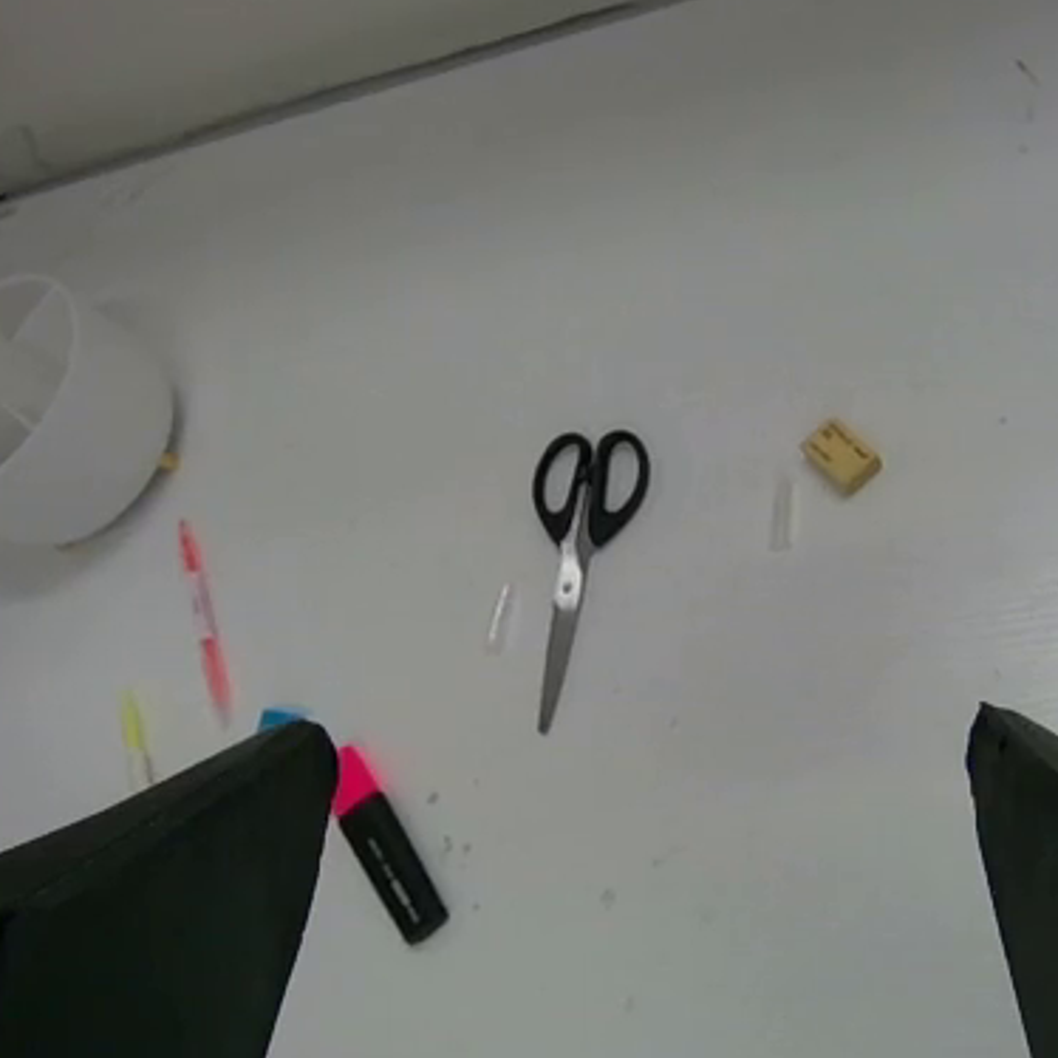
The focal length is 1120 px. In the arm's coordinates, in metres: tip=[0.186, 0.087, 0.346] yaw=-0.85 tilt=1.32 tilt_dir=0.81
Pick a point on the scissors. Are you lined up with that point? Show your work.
Scissors: pixel (578, 524)
Where the gripper would land if lowered straight down: (988, 979)
Offset right in the image ≈ -0.175 m
Offset up in the image ≈ 0.225 m
Image right, in the arm's axes = (cos(yaw), sin(yaw)) = (cos(-0.85), sin(-0.85)) = (0.660, -0.751)
Image up, in the arm's axes = (-sin(yaw), cos(yaw)) = (0.751, 0.660)
Move = offset right × image right + offset up × image up = -0.175 × (0.660, -0.751) + 0.225 × (0.751, 0.660) = (0.053, 0.280) m
New position = tip + move = (0.186, 0.087) + (0.053, 0.280) = (0.239, 0.367) m
Length of the move = √(0.053² + 0.280²) = 0.285 m
Lined up (within 0.02 m)? 0.285 ≥ 0.02, so no
